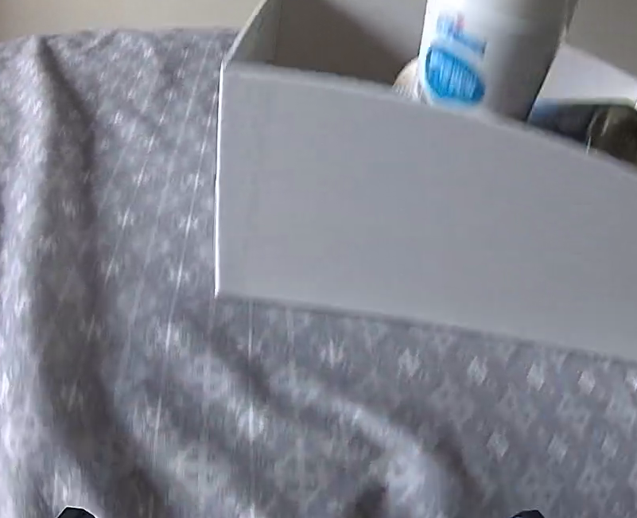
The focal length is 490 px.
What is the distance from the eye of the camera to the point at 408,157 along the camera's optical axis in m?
0.17

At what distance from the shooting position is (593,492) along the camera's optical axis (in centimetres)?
18.2

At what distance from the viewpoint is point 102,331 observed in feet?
0.65

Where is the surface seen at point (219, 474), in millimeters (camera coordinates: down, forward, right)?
(77, 162, -36)

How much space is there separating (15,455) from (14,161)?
218 mm

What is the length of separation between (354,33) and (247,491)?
0.30 m

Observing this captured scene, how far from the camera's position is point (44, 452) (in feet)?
0.49

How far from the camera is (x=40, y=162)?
0.930 ft

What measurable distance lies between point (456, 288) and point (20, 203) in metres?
0.25

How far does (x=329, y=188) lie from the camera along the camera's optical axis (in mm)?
182

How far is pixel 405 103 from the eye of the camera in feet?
0.51

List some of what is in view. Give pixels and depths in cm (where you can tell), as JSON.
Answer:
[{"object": "white box", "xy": [463, 226], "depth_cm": 18.9}, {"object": "white spray bottle", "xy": [502, 11]}]

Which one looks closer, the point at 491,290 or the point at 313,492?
the point at 313,492

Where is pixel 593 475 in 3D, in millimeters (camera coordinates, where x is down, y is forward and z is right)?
(95, 189, 134)

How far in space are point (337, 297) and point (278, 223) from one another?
4.7 centimetres

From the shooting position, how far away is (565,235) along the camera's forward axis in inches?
7.36

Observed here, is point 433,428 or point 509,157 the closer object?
point 509,157

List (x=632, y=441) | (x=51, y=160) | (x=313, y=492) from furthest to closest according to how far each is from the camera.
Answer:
(x=51, y=160) → (x=632, y=441) → (x=313, y=492)
